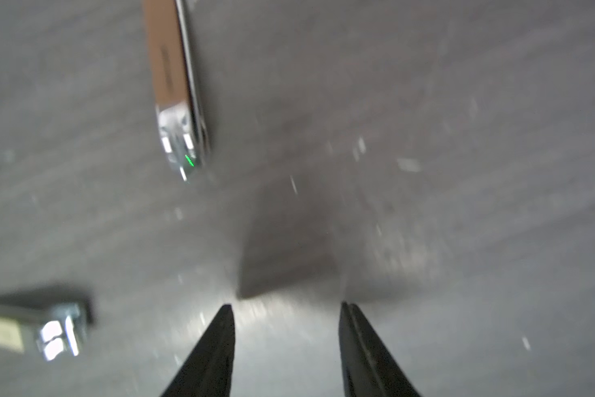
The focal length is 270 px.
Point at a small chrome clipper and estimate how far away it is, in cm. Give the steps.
Pixel: (179, 112)
Opposite edges: (152, 76), (192, 69)
Span in the image = sqrt((192 - 152)^2 + (76 - 69)^2) = 41 px
Physical span ≈ 1.3 cm
Distance from the camera = focal length * physical span / span in the image = 270 * 1.3 / 41 = 8.6 cm
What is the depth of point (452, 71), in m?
0.089
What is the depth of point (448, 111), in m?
0.091
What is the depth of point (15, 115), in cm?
9.8
